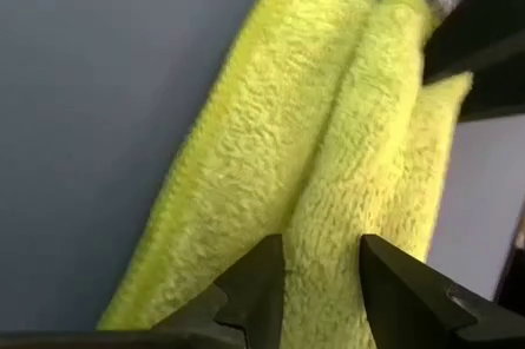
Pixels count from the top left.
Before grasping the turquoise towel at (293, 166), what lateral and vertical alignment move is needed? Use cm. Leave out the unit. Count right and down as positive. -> Turquoise towel not visible
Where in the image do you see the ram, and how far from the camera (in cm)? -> Ram not found
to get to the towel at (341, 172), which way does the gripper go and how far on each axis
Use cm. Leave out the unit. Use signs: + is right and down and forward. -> [+0.5, -2.4, +0.2]
